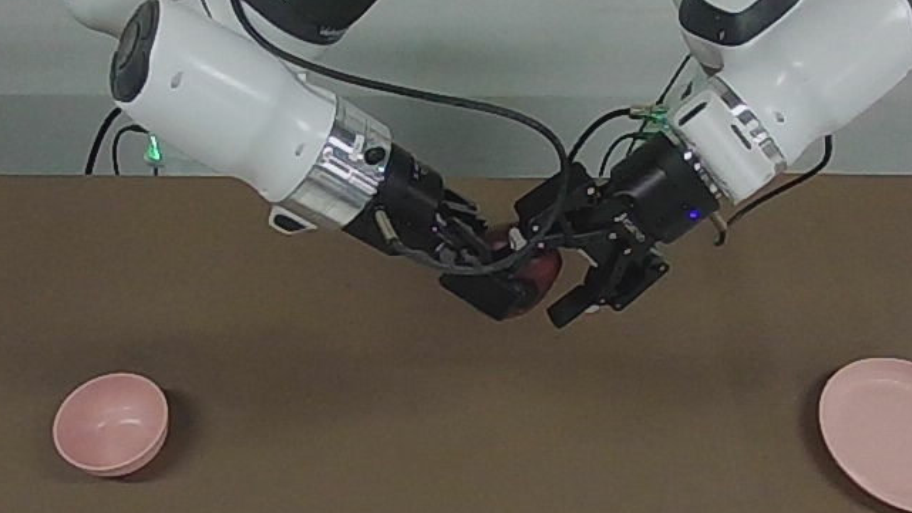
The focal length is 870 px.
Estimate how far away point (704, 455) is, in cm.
98.3
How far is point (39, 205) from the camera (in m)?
1.201
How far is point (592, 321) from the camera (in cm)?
109.4
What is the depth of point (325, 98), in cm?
58.5
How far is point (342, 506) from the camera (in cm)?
94.2
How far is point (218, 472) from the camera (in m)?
0.963
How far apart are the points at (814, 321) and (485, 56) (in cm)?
102.0
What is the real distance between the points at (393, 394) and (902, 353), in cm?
62.2
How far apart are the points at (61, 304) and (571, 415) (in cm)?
64.8
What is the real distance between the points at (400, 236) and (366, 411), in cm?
41.8
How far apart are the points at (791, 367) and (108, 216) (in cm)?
90.5
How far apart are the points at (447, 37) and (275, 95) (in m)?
1.344
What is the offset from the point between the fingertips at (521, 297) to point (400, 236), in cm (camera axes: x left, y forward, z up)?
9.4, -7.3, 4.1
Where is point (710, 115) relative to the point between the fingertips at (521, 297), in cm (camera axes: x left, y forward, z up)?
-11.1, -13.4, 11.3
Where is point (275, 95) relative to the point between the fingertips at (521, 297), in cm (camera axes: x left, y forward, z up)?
17.1, -14.7, 12.2
